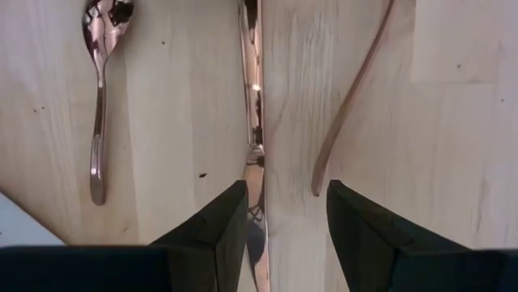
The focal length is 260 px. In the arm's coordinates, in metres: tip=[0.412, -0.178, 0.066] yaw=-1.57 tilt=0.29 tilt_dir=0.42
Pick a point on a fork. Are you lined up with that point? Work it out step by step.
Fork: pixel (352, 97)
Spot straight below the gripper: (287, 165)
Offset right in the picture ≈ 0.040 m
Offset up in the picture ≈ 0.045 m
Picture right, in the arm's axes = (cos(yaw), sin(yaw)) = (cos(-1.57), sin(-1.57)) = (0.001, -1.000)
Picture up, in the arm's axes = (-sin(yaw), cos(yaw)) = (1.000, 0.001)
Move = offset right × picture right + offset up × picture up = 0.040 × (0.001, -1.000) + 0.045 × (1.000, 0.001) = (0.045, -0.040) m
New position = tip + move = (0.412, -0.178) + (0.045, -0.040) = (0.457, -0.218) m
Length of the move = √(0.045² + (-0.040)²) = 0.060 m
Lined up (within 0.02 m)? 0.060 ≥ 0.02, so no
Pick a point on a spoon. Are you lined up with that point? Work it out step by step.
Spoon: pixel (99, 97)
Spot straight below the gripper: (287, 165)
Offset right in the picture ≈ -0.136 m
Offset up in the picture ≈ 0.046 m
Picture right, in the arm's axes = (cos(yaw), sin(yaw)) = (cos(-1.57), sin(-1.57)) = (0.001, -1.000)
Picture up, in the arm's axes = (-sin(yaw), cos(yaw)) = (1.000, 0.001)
Move = offset right × picture right + offset up × picture up = -0.136 × (0.001, -1.000) + 0.046 × (1.000, 0.001) = (0.046, 0.136) m
New position = tip + move = (0.412, -0.178) + (0.046, 0.136) = (0.458, -0.042) m
Length of the move = √(0.046² + 0.136²) = 0.144 m
Lined up (within 0.02 m)? 0.144 ≥ 0.02, so no
